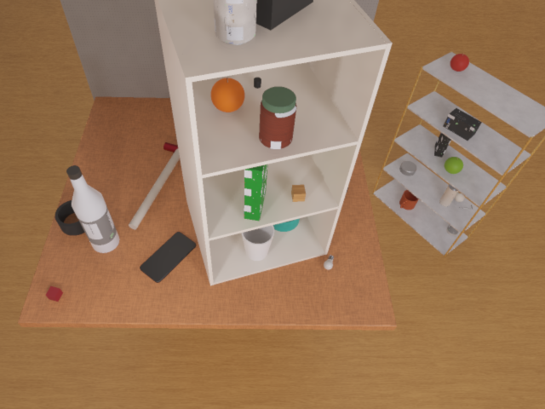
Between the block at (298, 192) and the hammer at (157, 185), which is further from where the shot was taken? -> hammer
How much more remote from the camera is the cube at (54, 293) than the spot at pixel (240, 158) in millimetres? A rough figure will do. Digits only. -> 247
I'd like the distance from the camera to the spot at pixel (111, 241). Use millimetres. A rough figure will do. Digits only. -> 1162
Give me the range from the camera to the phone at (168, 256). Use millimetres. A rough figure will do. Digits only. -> 1179
